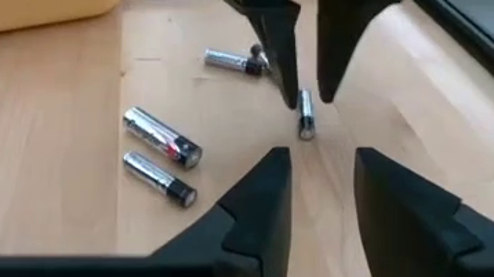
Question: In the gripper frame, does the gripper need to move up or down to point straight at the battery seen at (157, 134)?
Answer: To aim directly at the battery seen at (157, 134), the end effector must shift, in its own frame, down.

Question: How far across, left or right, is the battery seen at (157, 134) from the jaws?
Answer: Taken left-right from the claw, the battery seen at (157, 134) is located 7.7 centimeters to the left.

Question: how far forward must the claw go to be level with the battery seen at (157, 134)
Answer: In the pointing direction, the distance still to close between the jaws and the battery seen at (157, 134) is 12.4 centimeters.

